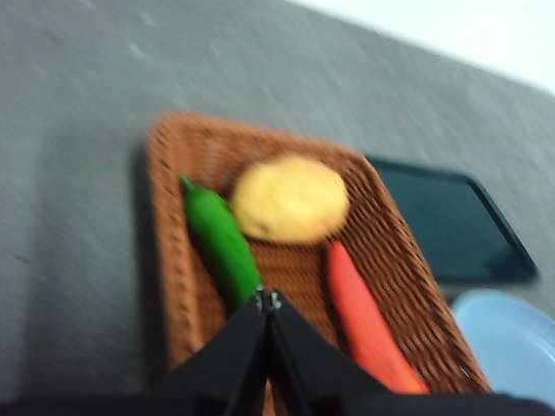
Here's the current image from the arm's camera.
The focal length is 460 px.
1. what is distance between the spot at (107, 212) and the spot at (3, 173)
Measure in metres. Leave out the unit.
0.070
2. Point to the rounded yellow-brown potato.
(288, 201)
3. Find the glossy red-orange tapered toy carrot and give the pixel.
(368, 324)
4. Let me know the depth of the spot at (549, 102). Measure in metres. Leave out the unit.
1.062
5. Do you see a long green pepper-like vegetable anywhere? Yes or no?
yes
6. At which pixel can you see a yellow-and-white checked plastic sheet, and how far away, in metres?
can't see any yellow-and-white checked plastic sheet
